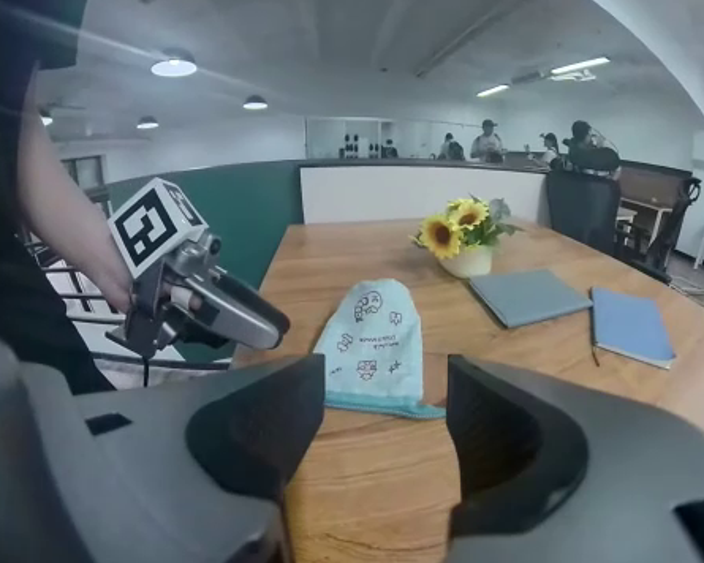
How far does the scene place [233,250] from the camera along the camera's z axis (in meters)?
0.86

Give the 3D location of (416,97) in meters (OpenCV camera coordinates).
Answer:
(1.151, -3.441, 3.539)

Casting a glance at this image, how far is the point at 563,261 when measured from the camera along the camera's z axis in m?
0.51

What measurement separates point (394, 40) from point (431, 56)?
830 millimetres

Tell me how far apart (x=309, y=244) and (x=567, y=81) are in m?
5.73

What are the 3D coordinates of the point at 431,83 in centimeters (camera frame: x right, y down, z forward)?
(142.8, -374.6, 340.0)

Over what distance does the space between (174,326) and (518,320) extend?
45.3cm

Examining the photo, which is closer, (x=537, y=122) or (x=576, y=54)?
(x=576, y=54)

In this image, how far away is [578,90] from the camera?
7.731ft

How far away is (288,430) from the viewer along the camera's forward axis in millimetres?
81

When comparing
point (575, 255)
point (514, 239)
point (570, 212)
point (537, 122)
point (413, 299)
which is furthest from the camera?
point (537, 122)

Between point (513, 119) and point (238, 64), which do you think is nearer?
point (238, 64)

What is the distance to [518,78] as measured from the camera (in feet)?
9.47

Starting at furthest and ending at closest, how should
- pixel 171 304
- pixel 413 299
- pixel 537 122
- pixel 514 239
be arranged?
pixel 537 122 → pixel 514 239 → pixel 413 299 → pixel 171 304

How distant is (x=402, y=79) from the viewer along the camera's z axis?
11.043 feet

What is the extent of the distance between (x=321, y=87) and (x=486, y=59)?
302.5cm

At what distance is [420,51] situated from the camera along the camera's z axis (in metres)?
2.69

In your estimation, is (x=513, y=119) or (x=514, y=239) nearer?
(x=514, y=239)

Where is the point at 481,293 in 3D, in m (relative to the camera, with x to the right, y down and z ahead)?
(0.241, 0.029, 0.412)

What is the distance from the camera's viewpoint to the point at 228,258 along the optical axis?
2.842 feet

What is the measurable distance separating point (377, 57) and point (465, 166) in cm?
394.1

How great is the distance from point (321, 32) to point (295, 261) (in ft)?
12.50

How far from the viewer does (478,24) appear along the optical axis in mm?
1792
